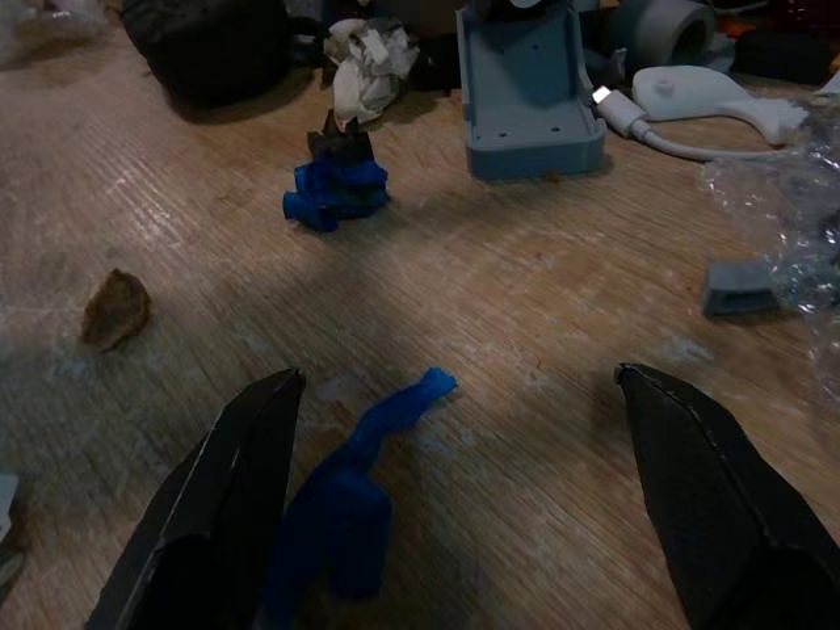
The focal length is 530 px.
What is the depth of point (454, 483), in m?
0.105
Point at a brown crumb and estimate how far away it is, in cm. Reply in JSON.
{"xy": [117, 307], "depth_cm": 15.4}
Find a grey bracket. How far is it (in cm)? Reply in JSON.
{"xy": [526, 92], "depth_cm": 19.5}
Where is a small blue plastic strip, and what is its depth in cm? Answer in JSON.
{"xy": [355, 479], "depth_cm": 10.5}
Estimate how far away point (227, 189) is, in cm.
20.7
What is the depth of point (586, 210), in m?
0.163
